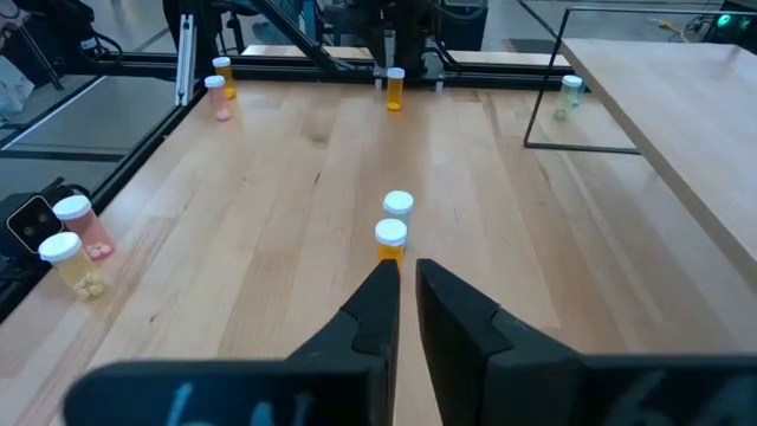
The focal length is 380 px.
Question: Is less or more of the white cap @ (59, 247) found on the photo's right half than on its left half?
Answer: less

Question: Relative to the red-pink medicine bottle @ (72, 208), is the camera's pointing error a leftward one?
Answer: no

